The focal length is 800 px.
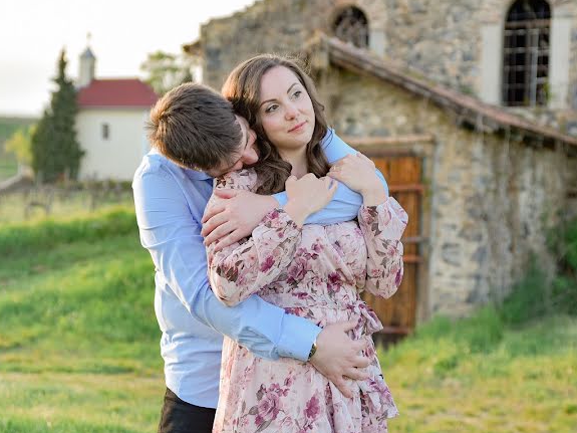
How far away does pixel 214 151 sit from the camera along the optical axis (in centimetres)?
211

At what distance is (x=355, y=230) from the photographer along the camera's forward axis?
2226 millimetres

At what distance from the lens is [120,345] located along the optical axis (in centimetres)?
877

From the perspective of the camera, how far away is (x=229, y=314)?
6.71ft

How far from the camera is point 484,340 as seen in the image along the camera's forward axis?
8.26m

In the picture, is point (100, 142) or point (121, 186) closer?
point (121, 186)

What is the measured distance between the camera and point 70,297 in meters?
9.82

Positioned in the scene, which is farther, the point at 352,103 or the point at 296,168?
the point at 352,103

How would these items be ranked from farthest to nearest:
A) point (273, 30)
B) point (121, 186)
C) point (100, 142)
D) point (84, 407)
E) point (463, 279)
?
point (100, 142) > point (121, 186) > point (273, 30) > point (463, 279) > point (84, 407)

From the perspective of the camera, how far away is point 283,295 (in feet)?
7.07

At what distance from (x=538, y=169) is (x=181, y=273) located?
8779 millimetres

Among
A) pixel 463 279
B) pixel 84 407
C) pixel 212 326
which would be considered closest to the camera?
pixel 212 326

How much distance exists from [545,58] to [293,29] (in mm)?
3727

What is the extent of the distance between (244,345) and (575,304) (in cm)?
886

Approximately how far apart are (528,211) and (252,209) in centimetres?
832

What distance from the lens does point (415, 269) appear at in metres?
9.12

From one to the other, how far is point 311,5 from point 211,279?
10.5m

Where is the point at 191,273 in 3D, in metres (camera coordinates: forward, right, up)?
(2.10, -0.26, -0.15)

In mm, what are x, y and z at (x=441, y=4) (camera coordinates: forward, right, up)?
(11489, 2219, 3080)

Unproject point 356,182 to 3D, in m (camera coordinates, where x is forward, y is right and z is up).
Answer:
(2.24, 0.19, 0.10)

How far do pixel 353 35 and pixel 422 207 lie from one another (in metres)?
4.03

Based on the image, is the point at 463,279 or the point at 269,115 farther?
the point at 463,279

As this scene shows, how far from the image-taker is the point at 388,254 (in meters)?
2.22
